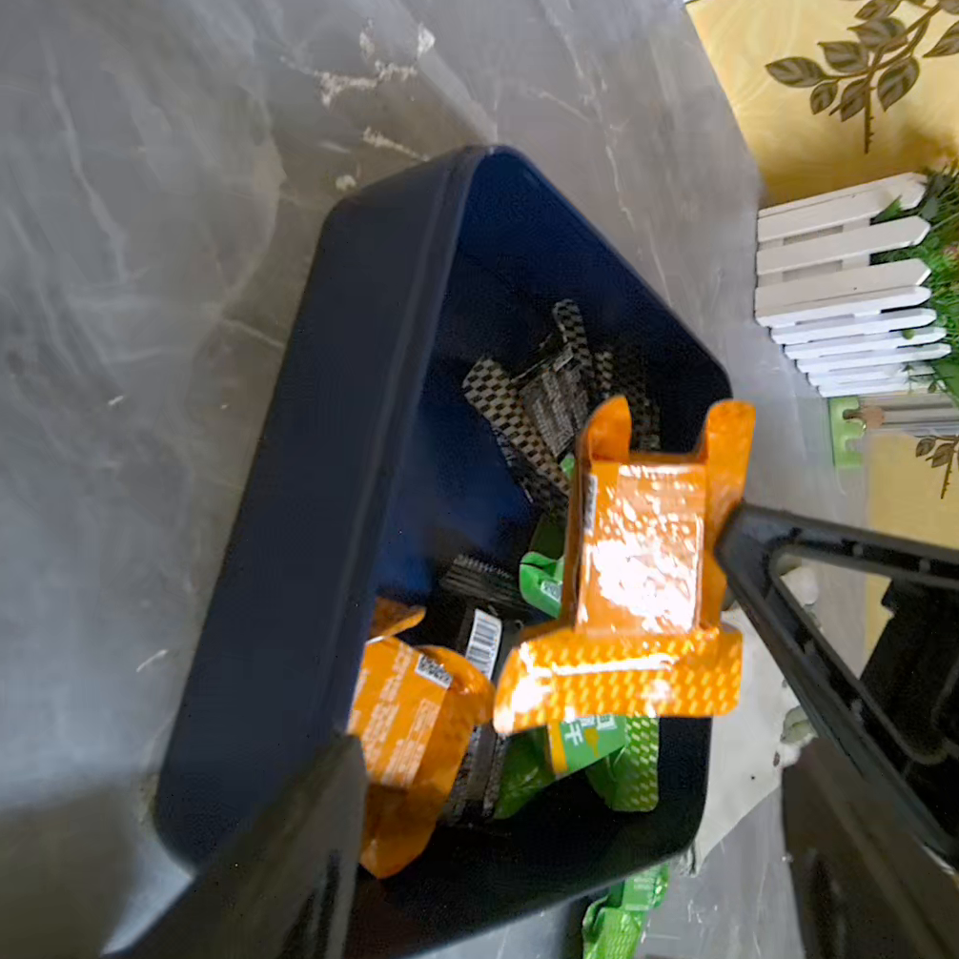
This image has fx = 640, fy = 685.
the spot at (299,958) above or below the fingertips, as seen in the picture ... below
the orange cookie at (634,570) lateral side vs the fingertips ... right
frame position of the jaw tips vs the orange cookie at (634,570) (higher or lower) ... lower
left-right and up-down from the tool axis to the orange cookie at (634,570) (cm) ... right by 2; down by 2
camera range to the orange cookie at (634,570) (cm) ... 16
